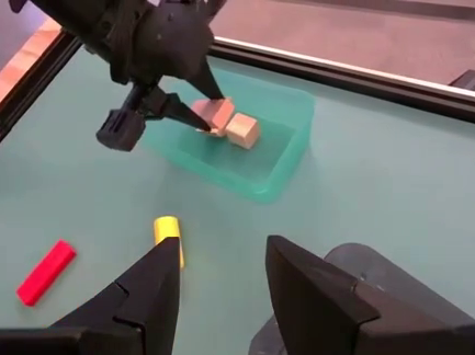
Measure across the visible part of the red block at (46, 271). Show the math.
Physical size ~ 9.2 cm
Opposite edges: (22, 300), (69, 245)
Apparent size = sqrt((69 - 22)**2 + (300 - 245)**2) = 72 px
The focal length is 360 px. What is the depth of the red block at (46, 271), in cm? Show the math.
Depth = focal length * physical size / apparent size = 360 * 9.2 / 72 = 46.0 cm
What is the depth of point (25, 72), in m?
0.704
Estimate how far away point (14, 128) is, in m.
0.656
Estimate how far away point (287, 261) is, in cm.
8.8
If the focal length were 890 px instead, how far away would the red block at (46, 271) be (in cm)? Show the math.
Depth = focal length * physical size / apparent size = 890 * 9.2 / 72 = 113.7 cm
